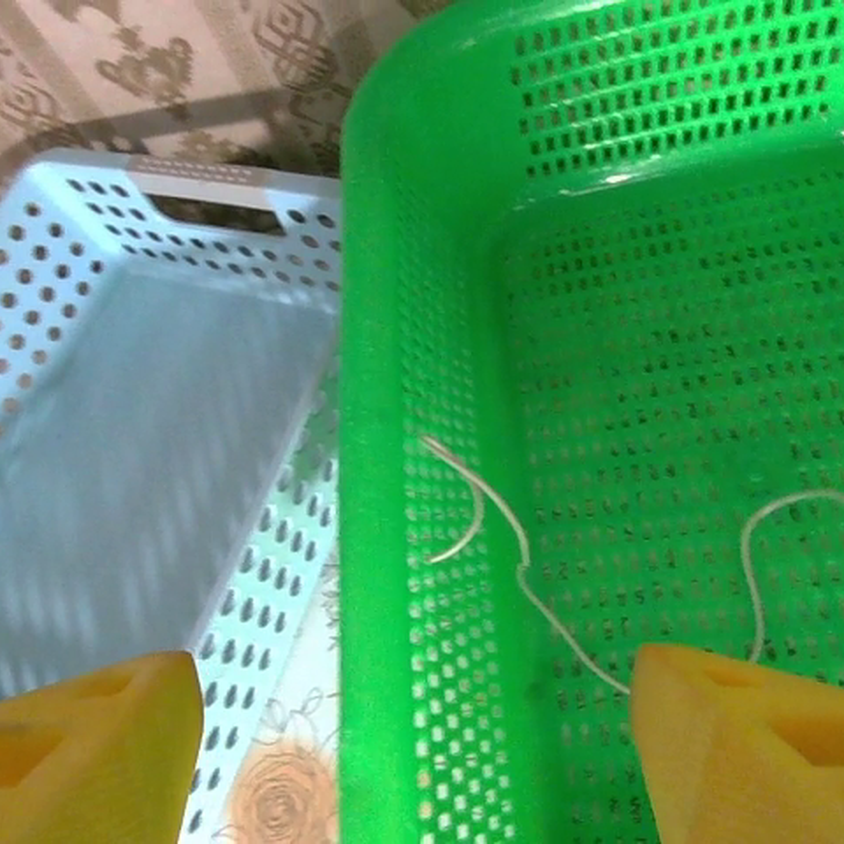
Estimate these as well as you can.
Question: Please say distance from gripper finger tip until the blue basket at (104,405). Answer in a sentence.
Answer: From the fingertips, the distance to the blue basket at (104,405) comes to 0.318 m.

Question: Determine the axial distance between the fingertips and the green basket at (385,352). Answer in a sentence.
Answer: The approach depth from the fingertips to the green basket at (385,352) is about 0.141 m.

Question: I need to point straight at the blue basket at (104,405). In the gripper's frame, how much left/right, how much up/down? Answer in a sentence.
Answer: To center the blue basket at (104,405) on the tool axis, the gripper moves 0.160 m left and 0.074 m down.

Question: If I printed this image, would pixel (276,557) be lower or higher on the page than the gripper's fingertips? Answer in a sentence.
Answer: In the image, pixel (276,557) appears higher than the gripper's fingertips.

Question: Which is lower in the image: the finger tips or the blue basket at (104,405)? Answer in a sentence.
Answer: In the image, the finger tips appear lower than the blue basket at (104,405).

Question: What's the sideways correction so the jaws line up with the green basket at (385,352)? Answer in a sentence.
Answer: The lateral offset of the green basket at (385,352) from the gripper fingertips is 0.007 m left.

